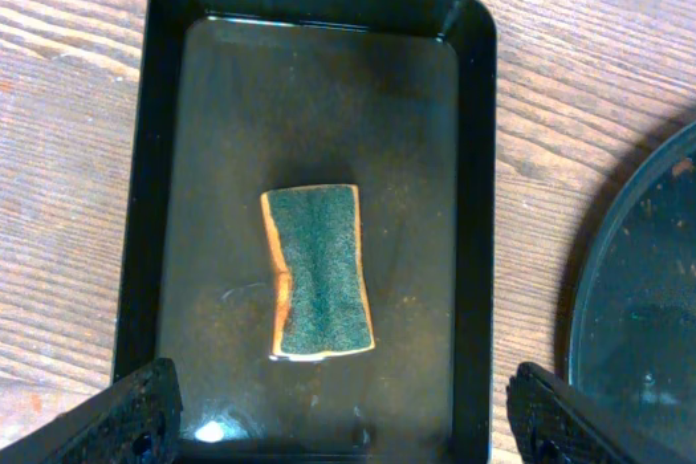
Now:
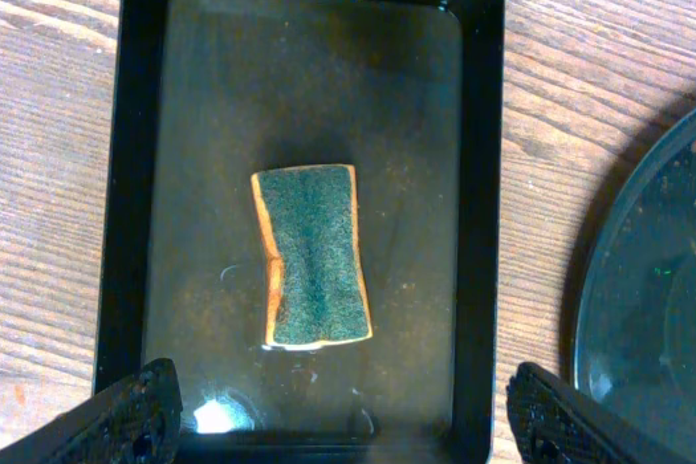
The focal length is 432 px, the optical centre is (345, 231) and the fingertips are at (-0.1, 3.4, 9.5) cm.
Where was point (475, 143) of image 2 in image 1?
[470, 165]
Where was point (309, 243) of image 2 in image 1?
[315, 258]
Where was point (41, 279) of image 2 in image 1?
[61, 291]
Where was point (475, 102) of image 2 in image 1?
[470, 127]
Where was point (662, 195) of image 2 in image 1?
[646, 217]
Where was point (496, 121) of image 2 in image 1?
[490, 144]
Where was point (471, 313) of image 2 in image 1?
[468, 325]
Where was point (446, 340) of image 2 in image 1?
[444, 351]
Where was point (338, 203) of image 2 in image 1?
[343, 220]
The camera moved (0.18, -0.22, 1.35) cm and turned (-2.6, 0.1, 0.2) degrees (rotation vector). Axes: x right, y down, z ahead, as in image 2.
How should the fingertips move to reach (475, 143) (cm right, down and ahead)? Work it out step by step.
In image 1: (470, 165)
Lens distortion: small
Corrected for the turn = (470, 165) rotated by (2.6, -0.1, -0.2) degrees = (470, 144)
Disparity in x = 470 - 475 = -5 px, too small to triangulate
Estimated depth: about 24.2 cm
Right of the camera = (x - centre x) * depth / focal length = (475 - 345) * 24.2 / 432 = 7.3 cm
Down from the camera = (y - centre y) * depth / focal length = (143 - 231) * 24.2 / 432 = -4.9 cm
From the fingertips = (right, down, depth) - fingertips = (7.3, -4.9, 24.2) - (-0.1, 3.4, 9.5) = (7.4, -8.3, 14.7) cm
Is that point where the fingertips would close? no
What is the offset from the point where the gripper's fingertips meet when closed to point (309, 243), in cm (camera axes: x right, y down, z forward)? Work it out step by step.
In image 1: (315, 258)
Lens distortion: small
Corrected for the turn = (315, 258) rotated by (2.6, -0.1, -0.2) degrees = (314, 238)
Disparity in x = 314 - 309 = 5 px, too small to triangulate
Estimated depth: about 21.4 cm
Right of the camera = (x - centre x) * depth / focal length = (309 - 345) * 21.4 / 432 = -1.8 cm
Down from the camera = (y - centre y) * depth / focal length = (243 - 231) * 21.4 / 432 = 0.6 cm
From the fingertips = (right, down, depth) - fingertips = (-1.8, 0.6, 21.4) - (-0.1, 3.4, 9.5) = (-1.7, -2.8, 11.9) cm
Is that point where the fingertips would close? no
